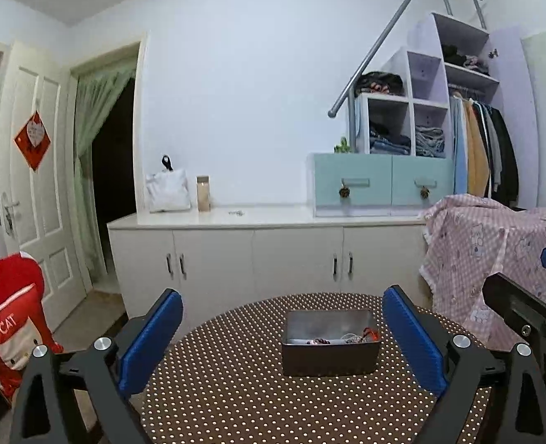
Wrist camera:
Depth to pixel column 454, row 193, please. Tell me briefly.
Around 103.6 centimeters.
Pixel column 278, row 75 is how far from the round polka-dot table at pixel column 281, row 426? Tell me briefly.
My estimate is 156.0 centimeters.
I want to know how far pixel column 116, row 267 is from the camera. Tell me briefly.
The camera is 113.8 centimeters from pixel column 116, row 267.
Estimate depth: the round polka-dot table at pixel column 281, row 426. Tell me briefly.
Approximately 23.9 centimeters.
What's the distance to pixel column 356, row 399 from the camera position? Tell me briefly.
I'd estimate 27.1 centimeters.
Report the depth value at pixel column 414, row 81. Tell me briefly.
That's 116.4 centimeters.
I want to know how far pixel column 147, row 235 is from the camera. Tell me briefly.
Its depth is about 109.2 centimeters.
